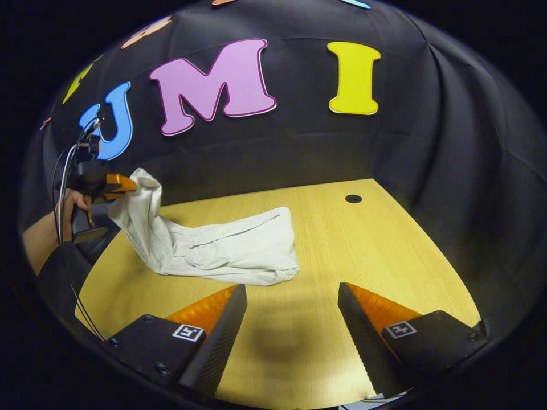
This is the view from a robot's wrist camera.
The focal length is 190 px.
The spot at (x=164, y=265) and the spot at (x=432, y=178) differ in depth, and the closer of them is the spot at (x=164, y=265).
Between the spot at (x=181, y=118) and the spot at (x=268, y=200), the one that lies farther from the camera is the spot at (x=268, y=200).
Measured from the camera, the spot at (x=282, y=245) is 39.1cm away.
